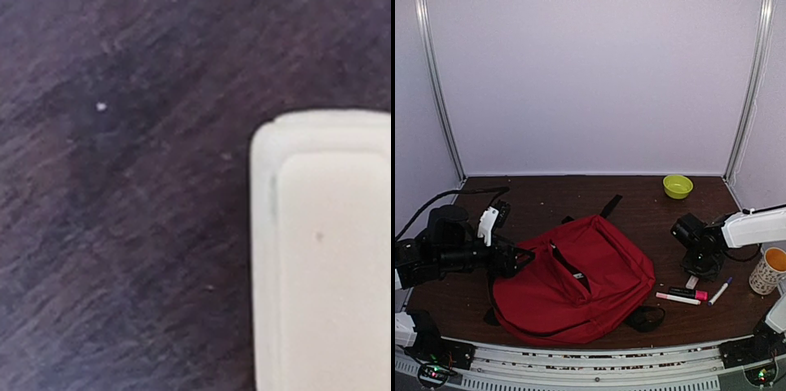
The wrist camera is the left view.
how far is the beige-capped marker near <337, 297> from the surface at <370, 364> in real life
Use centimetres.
1.0 centimetres
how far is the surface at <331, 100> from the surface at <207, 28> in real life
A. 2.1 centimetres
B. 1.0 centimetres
A
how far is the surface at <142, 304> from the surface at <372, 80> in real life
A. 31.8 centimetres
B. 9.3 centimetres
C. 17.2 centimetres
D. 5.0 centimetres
D
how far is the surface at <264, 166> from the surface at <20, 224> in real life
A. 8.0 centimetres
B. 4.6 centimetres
B
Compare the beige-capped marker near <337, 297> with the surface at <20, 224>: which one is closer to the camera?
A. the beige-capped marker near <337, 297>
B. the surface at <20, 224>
A
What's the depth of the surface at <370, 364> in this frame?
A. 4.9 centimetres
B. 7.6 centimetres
B
